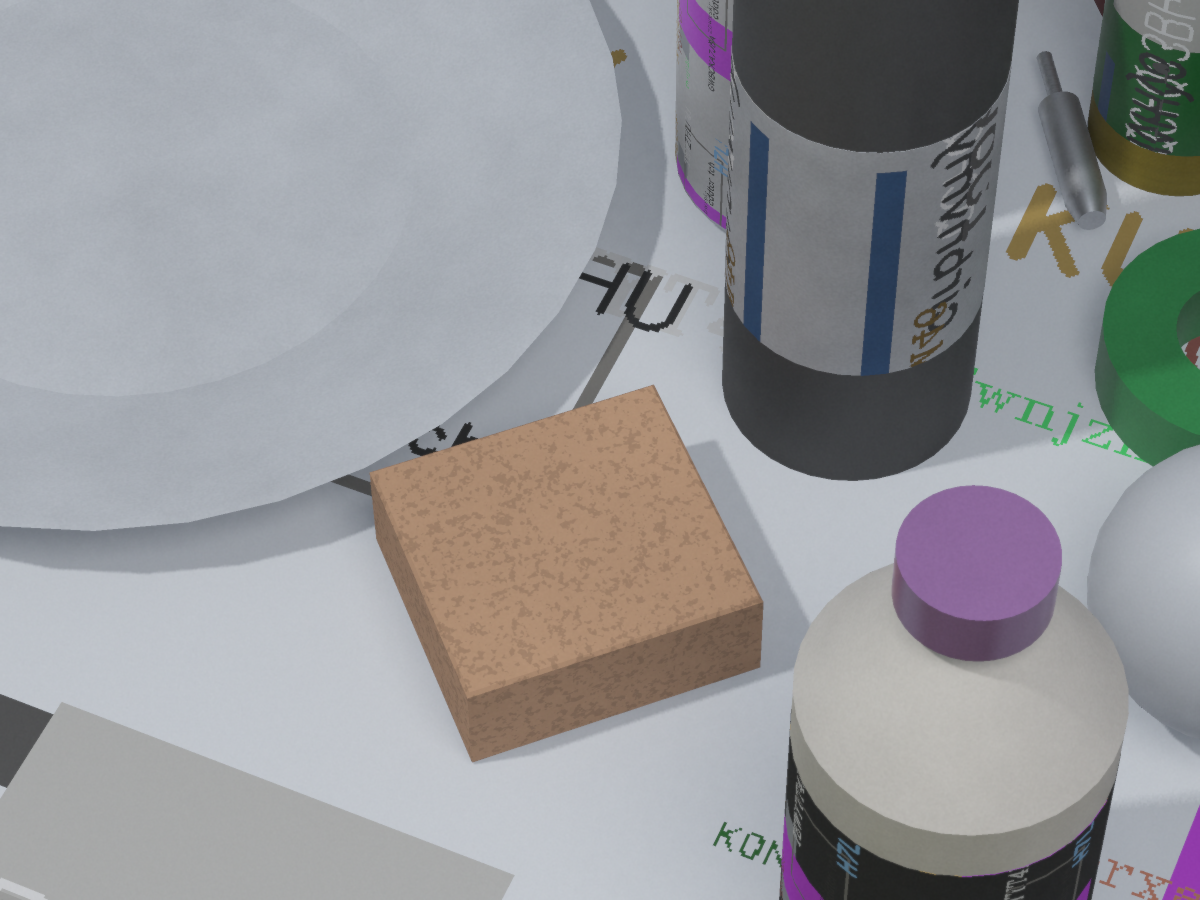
> Find the distance between the box at (566, 572) and the camera. Reply in plain English.
78.2 cm or so.
> Quick one: the plug at (1071, 150) or the bottle at (954, 719), which is farther out from the camera? Reply in plain English.
The plug is more distant.
> Distance of the point at (320, 450) from the lens? Reply in plain English.
Depth: 81.5 cm.
> Could you work out the distance between the box at (566, 572) and the bottle at (954, 719)? Reply in plain English.
Close to 15.7 cm.
> the depth at the point at (127, 100)? Reply in plain English.
Looks like 90.1 cm.
> distance camera the point at (534, 597)
Reply in plain English.
Around 77.8 cm.
> How far is it from the point at (725, 79) over to the plug at (1071, 150)? Reply in plain English.
About 10.1 cm, straight-line.
> Estimate depth: the point at (918, 618). Reply in plain English.
The camera is 63.4 cm from the point at (918, 618).
